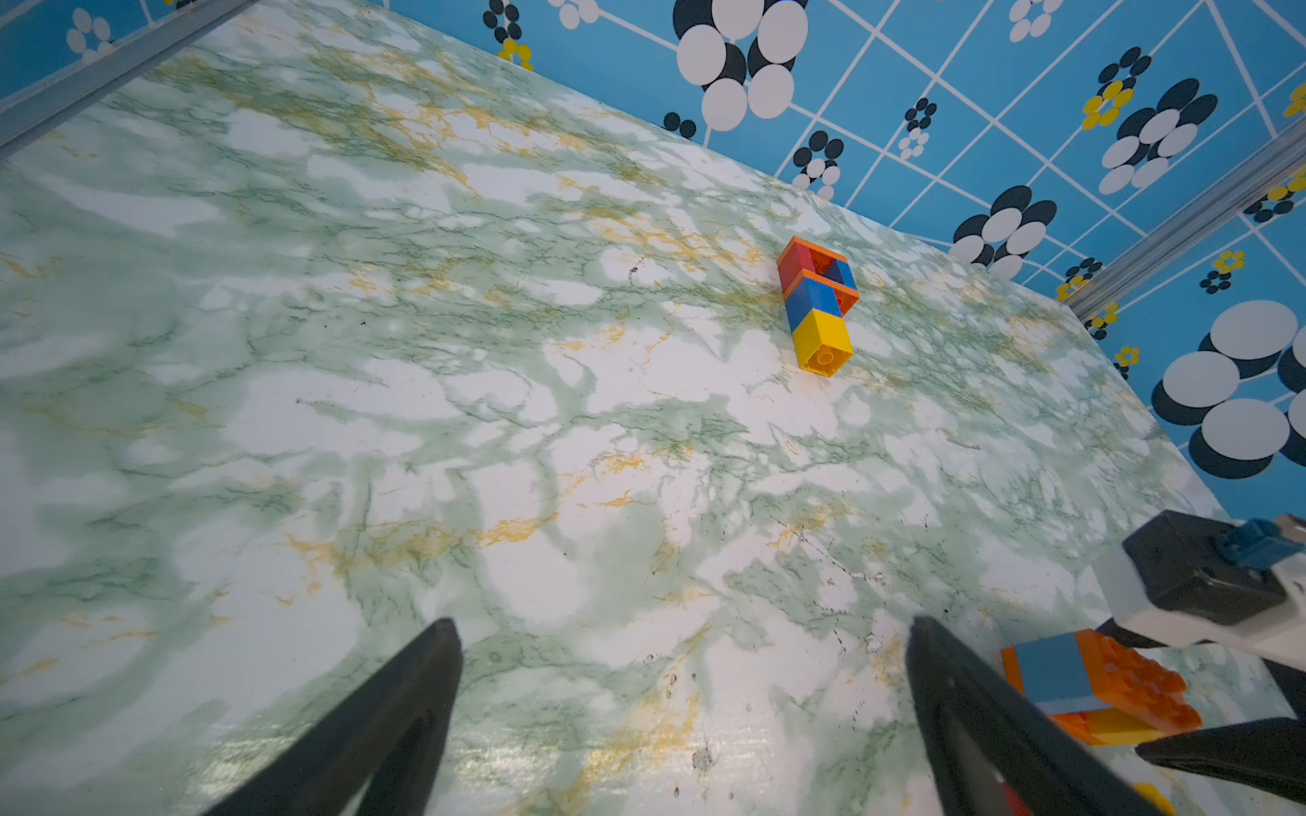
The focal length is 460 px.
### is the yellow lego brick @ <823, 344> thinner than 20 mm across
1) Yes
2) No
2

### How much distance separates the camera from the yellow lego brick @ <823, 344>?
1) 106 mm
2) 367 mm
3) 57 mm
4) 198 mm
2

